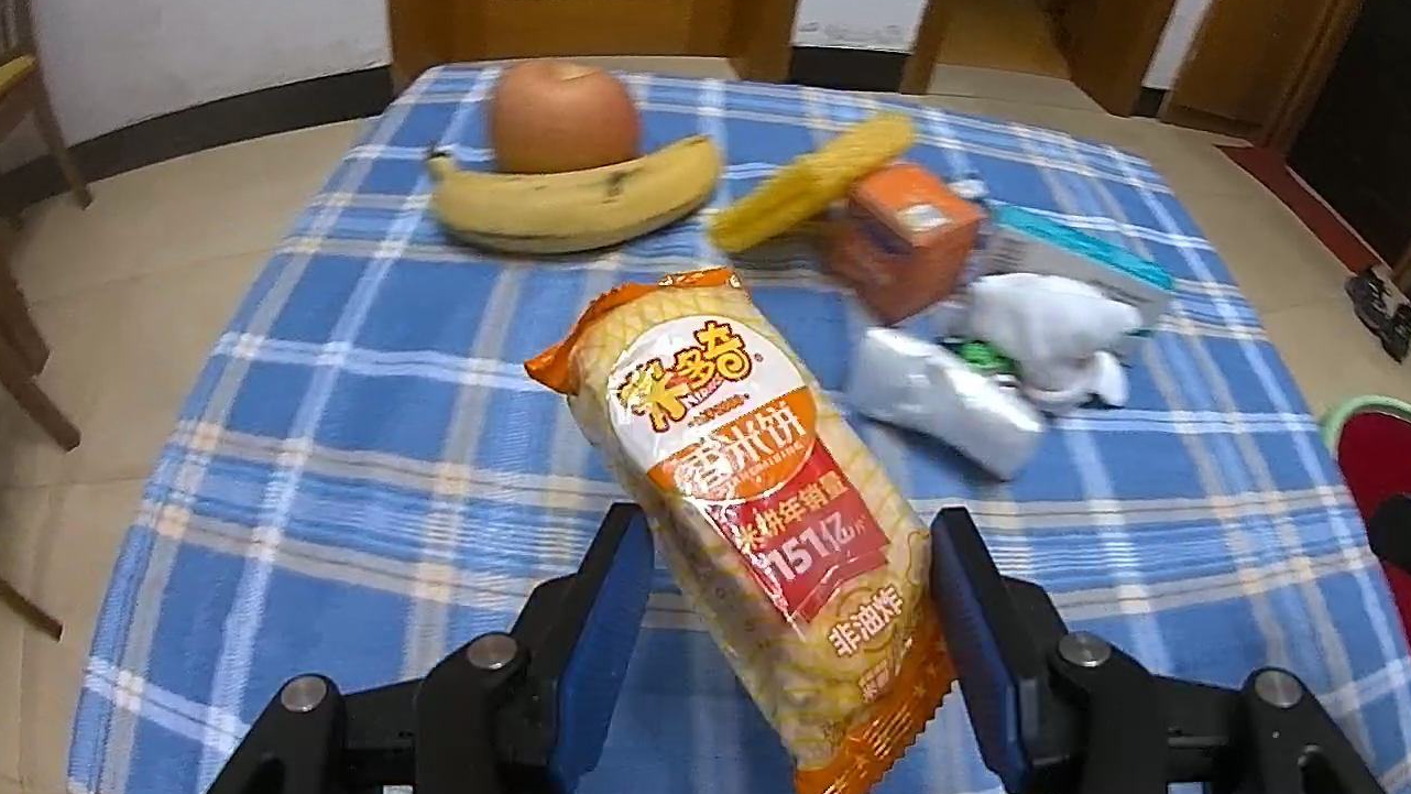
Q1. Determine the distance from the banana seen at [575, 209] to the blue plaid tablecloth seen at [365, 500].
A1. ~14.2 cm

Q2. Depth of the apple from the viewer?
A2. Close to 27.3 cm.

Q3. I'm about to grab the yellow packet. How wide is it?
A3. About 4.1 cm.

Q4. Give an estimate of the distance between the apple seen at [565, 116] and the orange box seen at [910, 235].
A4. I'd say 15.8 cm.

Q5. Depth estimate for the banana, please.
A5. Somewhere near 26.6 cm.

